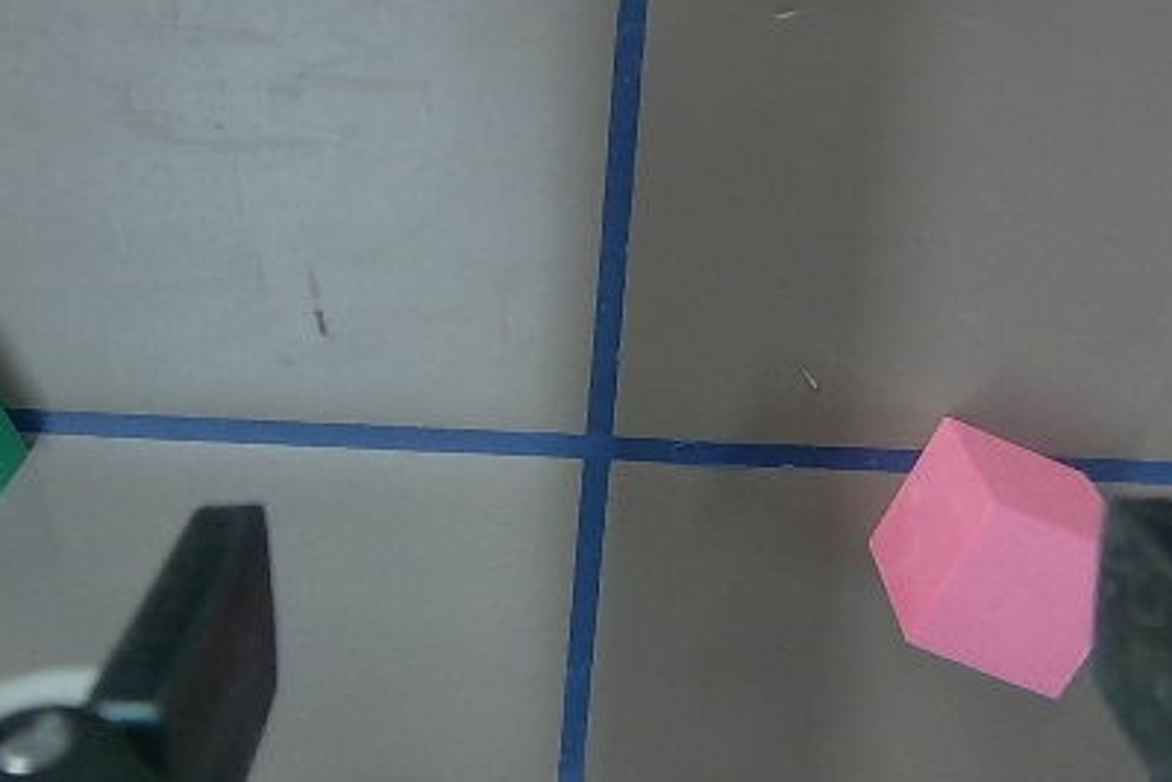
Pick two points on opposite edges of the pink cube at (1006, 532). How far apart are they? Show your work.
Actual size ~ 8.3 cm
Endpoints: (954, 660), (1039, 453)
Apparent size = sqrt((1039 - 954)**2 + (660 - 453)**2) = 224 px
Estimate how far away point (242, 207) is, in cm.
47.6
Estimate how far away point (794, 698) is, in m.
0.544
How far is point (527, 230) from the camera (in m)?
0.480
